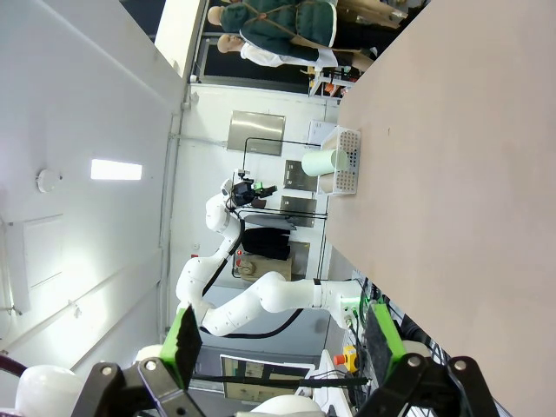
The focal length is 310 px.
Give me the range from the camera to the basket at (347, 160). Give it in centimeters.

85.8 cm

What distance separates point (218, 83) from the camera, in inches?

165.9 in

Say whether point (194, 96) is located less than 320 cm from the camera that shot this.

no

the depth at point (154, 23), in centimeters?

361.5 cm

